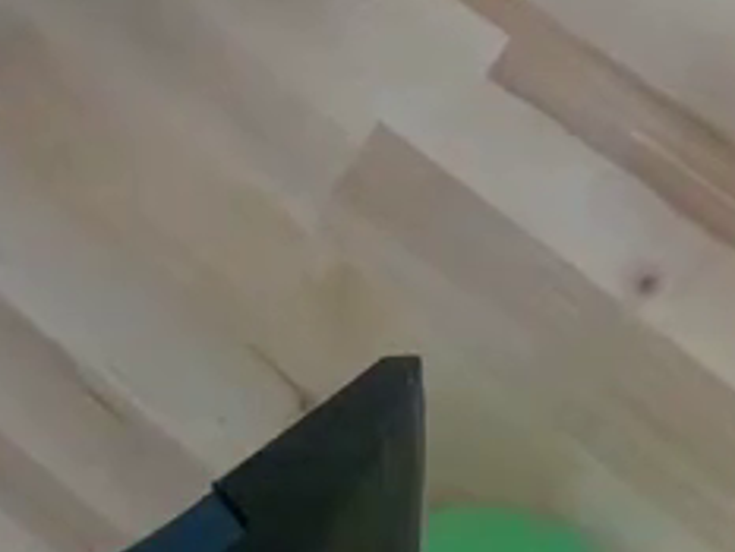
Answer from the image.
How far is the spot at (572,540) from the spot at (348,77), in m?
The actual distance between the spot at (572,540) and the spot at (348,77) is close to 0.156 m.

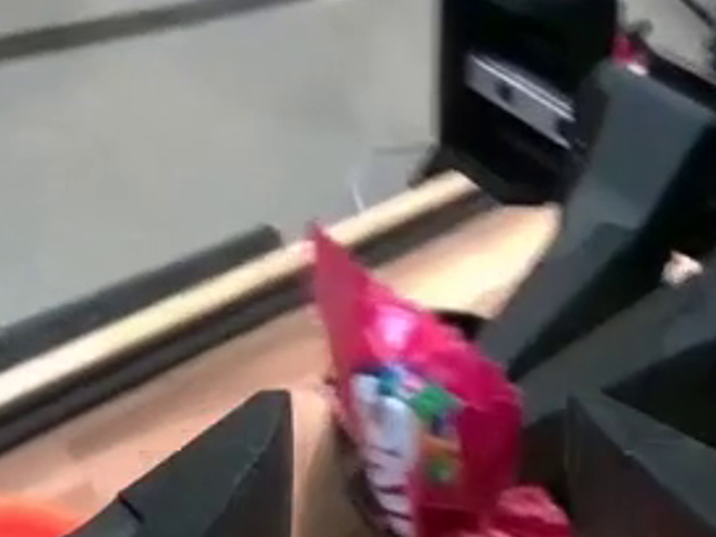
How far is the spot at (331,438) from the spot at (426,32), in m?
The actual distance between the spot at (331,438) and the spot at (426,32) is close to 2.072 m.

